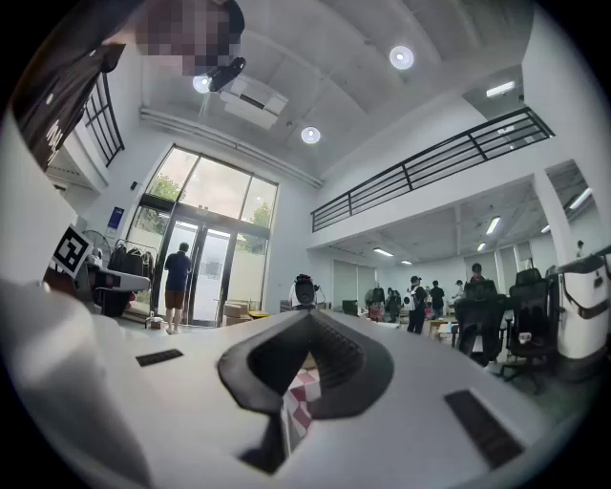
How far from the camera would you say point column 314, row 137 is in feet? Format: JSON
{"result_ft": 11.3}
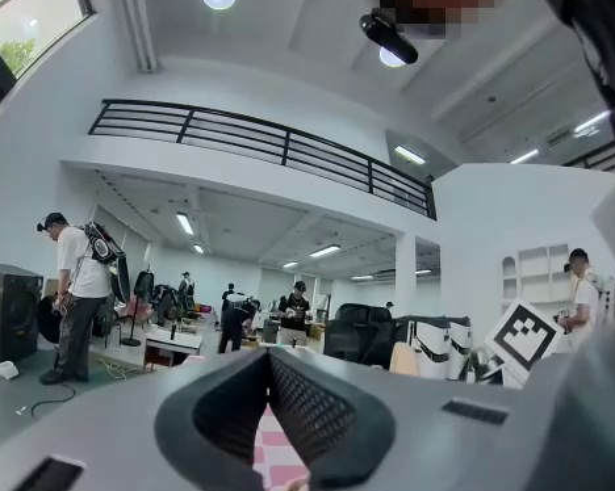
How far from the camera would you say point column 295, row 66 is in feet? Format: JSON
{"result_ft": 10.7}
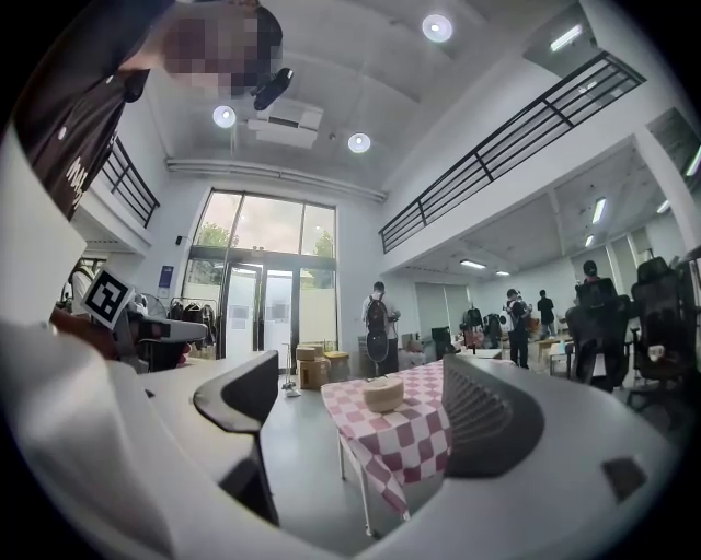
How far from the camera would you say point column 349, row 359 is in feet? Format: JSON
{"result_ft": 11.3}
